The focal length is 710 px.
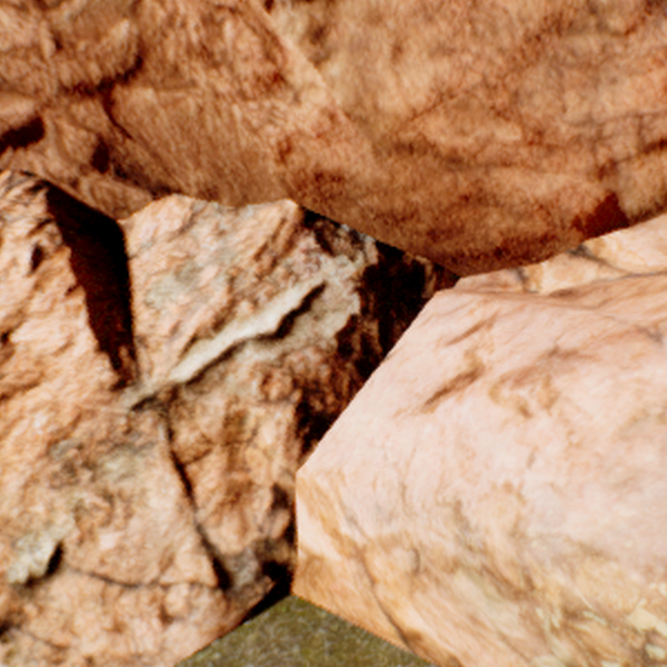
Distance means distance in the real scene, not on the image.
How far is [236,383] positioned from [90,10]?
4011mm

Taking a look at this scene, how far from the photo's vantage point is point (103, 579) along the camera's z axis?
7.08m

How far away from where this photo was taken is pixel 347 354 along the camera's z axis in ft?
25.4

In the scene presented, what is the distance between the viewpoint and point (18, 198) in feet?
27.7

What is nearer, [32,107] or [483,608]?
[483,608]

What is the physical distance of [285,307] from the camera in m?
7.64

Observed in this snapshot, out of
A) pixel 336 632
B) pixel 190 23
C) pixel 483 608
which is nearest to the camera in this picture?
pixel 483 608

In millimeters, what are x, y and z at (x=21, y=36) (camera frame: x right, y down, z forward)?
(-3175, -3060, 7742)

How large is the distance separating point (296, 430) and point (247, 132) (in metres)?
3.19

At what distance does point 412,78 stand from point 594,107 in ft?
6.19

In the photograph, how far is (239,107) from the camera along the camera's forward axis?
754cm

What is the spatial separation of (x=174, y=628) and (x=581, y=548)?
415 cm

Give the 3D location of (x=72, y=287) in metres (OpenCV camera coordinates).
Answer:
(-2.71, -0.48, 7.83)

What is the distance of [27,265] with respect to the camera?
313 inches

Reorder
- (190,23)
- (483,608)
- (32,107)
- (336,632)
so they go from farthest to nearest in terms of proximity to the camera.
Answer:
1. (32,107)
2. (190,23)
3. (336,632)
4. (483,608)

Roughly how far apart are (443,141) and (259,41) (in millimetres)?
2070

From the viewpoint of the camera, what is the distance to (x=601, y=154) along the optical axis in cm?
731

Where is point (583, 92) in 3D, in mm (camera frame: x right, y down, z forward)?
(2531, -2422, 6956)

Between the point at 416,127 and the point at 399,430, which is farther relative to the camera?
the point at 416,127

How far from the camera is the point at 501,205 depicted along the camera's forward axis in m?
7.84

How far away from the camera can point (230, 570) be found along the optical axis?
709 centimetres

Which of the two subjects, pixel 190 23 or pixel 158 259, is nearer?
pixel 190 23

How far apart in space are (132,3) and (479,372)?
16.3 ft
